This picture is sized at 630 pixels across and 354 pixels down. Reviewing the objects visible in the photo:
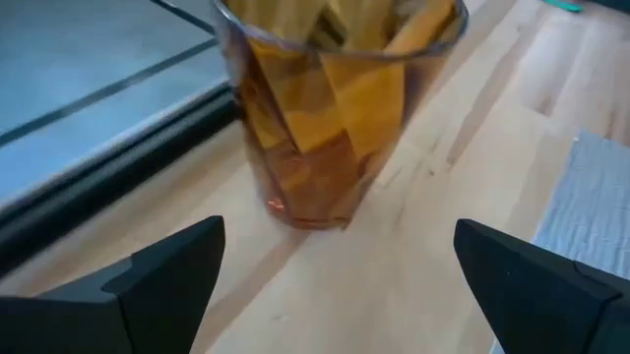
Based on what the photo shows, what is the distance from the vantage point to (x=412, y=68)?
9.9 centimetres

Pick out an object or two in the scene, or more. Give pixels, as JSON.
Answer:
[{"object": "glass", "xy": [338, 98]}]

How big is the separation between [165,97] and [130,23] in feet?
2.632

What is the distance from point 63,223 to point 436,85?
0.298 m

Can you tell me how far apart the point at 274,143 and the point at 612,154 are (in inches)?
11.25

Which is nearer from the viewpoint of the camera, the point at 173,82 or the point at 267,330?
the point at 267,330

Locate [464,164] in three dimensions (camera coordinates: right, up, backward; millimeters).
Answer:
(108, 11, -233)

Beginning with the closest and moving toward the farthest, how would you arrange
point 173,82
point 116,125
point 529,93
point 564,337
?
point 564,337 < point 529,93 < point 116,125 < point 173,82

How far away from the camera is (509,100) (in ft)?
0.946

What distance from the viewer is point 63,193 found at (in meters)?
0.174

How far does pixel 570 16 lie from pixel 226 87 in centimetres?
47.8

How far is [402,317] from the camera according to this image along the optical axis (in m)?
0.162

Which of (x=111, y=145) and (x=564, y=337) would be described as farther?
(x=111, y=145)

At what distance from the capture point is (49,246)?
169mm

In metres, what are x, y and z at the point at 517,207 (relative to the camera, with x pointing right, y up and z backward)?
(0.134, -0.019, -0.212)

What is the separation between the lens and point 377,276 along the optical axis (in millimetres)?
175

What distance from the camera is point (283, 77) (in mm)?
97

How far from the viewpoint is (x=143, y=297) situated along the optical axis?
6.4 cm
